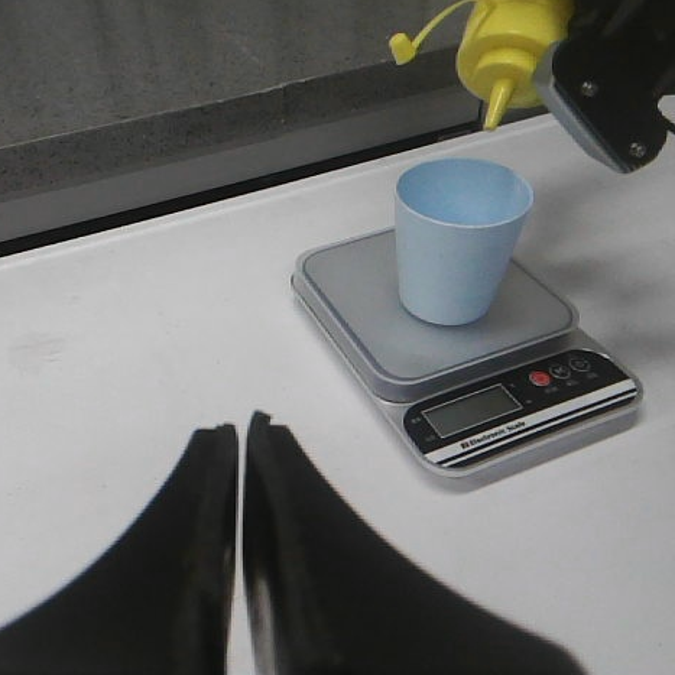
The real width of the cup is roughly 7 cm.
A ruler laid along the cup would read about 10 cm.
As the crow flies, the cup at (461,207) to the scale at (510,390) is 12 cm.
